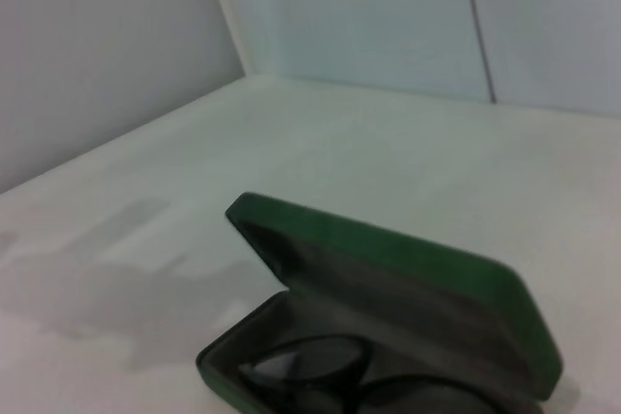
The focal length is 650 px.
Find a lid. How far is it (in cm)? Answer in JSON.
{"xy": [453, 296], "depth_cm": 23.3}
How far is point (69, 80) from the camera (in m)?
0.690
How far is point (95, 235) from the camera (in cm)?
52.1
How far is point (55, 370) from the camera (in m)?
0.372
